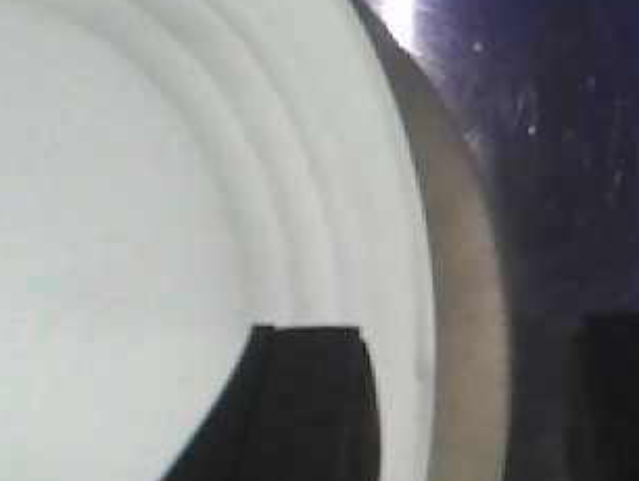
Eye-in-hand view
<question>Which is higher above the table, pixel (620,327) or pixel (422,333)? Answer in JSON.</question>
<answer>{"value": "pixel (620,327)"}</answer>
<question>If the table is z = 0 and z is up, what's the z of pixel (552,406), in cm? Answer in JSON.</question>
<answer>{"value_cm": 0.0}</answer>
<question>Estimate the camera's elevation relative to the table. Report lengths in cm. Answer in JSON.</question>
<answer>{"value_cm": 17.4}</answer>
